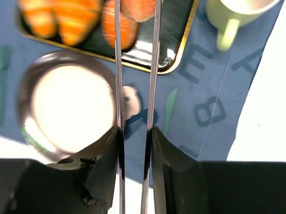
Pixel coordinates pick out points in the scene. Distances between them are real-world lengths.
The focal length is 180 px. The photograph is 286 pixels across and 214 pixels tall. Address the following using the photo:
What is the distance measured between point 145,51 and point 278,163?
303mm

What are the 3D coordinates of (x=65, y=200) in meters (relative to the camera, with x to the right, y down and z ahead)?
(-0.023, 0.028, 0.052)

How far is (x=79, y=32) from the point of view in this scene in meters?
0.302

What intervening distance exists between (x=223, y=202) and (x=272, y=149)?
35.9 cm

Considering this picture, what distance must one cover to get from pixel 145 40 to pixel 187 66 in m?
0.089

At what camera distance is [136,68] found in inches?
12.55

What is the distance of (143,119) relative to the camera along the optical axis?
335 mm

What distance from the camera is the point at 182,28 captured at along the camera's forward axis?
0.970 ft

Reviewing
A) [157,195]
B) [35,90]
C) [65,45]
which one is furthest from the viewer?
[35,90]

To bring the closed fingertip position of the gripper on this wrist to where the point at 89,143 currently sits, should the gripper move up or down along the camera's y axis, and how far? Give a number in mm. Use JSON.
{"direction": "down", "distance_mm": 50}

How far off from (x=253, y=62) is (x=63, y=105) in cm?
35.6

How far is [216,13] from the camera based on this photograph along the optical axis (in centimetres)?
23.8

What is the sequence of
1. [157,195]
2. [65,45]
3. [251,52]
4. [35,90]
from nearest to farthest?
[157,195] → [251,52] → [65,45] → [35,90]

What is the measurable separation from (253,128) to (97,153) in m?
0.314

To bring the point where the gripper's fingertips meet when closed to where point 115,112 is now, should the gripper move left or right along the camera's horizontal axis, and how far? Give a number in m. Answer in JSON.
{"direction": "left", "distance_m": 0.045}

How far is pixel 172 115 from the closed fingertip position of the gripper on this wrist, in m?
0.184

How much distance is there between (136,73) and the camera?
32.1 centimetres

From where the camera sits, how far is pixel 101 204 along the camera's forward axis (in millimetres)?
82

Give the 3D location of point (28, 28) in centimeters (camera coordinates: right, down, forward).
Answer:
(-22.1, -15.6, 33.2)

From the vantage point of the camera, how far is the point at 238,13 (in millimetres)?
202

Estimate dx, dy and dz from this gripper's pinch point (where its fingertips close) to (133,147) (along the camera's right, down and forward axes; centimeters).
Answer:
(-1.2, 5.7, 19.6)

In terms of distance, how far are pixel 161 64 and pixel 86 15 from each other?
151 mm

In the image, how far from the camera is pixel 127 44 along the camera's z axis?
29.5cm

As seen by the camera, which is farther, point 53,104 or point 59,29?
point 53,104

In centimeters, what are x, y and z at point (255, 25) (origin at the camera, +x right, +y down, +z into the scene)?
(18.4, -13.8, 28.4)

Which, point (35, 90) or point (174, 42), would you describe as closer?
point (174, 42)
